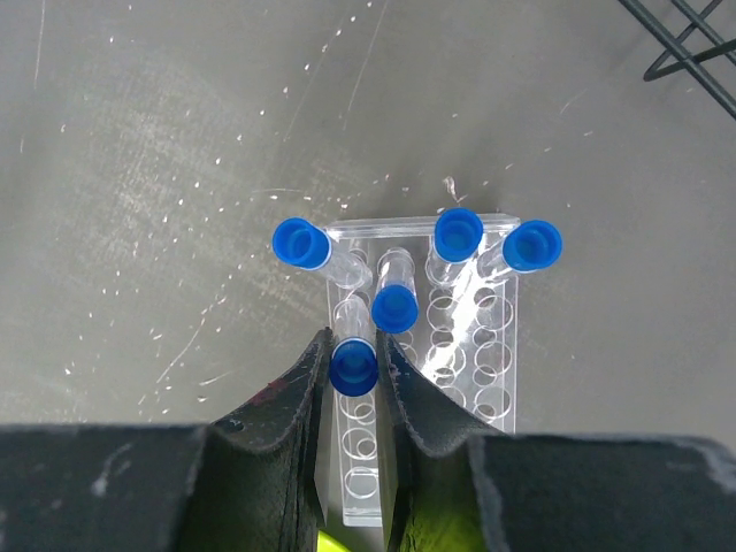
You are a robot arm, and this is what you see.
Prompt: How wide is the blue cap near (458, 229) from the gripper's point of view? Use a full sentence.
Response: The span of the blue cap near (458, 229) from edge to edge is 1.2 cm.

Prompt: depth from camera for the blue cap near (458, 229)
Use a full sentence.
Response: In camera coordinates, the blue cap near (458, 229) has a depth of 11.5 cm.

